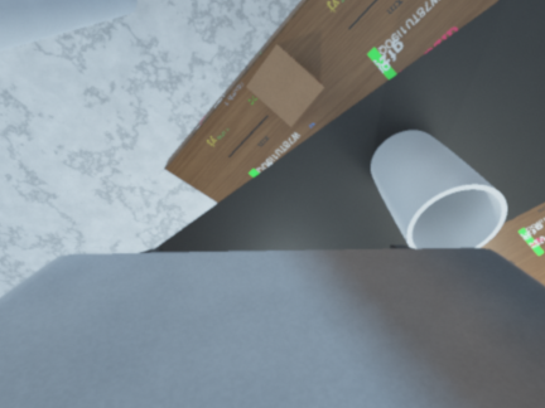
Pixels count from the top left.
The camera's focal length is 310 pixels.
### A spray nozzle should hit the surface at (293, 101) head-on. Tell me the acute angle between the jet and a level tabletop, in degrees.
68

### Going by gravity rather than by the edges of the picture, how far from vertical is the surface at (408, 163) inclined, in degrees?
1

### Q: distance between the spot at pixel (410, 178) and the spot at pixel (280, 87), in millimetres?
154

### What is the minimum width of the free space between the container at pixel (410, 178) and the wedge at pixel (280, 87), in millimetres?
105

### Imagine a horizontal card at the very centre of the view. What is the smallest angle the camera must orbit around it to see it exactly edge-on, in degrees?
53

